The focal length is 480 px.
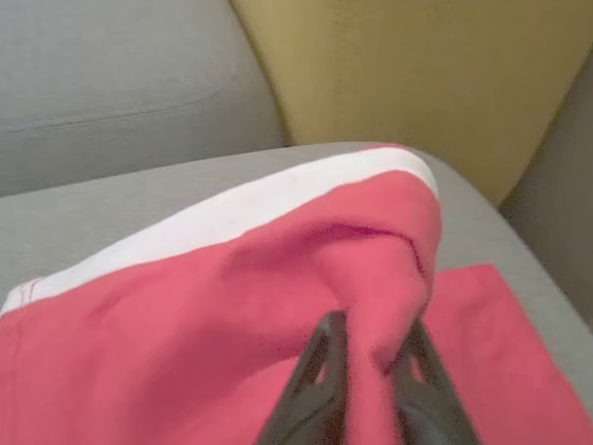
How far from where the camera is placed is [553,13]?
1.324ft

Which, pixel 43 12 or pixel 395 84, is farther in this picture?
pixel 43 12

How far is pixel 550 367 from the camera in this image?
200mm

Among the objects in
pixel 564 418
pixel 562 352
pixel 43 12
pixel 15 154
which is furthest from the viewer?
pixel 43 12

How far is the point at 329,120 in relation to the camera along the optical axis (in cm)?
44.4

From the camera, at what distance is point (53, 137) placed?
418 millimetres

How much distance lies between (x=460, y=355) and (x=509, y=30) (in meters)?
0.32

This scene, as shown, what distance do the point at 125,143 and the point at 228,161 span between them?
0.14 metres

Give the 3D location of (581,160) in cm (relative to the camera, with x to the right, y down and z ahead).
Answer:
(35.2, -8.0, 55.9)

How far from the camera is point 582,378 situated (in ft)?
0.66

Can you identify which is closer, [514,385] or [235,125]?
[514,385]

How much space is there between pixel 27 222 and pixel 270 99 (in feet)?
0.81

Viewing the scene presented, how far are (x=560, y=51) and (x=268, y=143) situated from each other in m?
0.29

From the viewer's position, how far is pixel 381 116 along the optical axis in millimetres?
449

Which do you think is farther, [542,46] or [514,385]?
[542,46]

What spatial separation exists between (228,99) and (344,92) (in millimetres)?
104

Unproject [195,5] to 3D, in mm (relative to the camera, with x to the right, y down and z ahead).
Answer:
(-96, -211, 513)

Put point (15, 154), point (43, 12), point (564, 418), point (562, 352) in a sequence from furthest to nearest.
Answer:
point (43, 12)
point (15, 154)
point (562, 352)
point (564, 418)

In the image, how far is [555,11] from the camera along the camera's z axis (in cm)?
40.3

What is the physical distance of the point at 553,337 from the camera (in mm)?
215

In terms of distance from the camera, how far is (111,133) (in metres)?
0.43

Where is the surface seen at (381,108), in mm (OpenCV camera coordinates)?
(78, -103, 443)

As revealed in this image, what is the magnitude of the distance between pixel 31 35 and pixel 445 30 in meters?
0.35
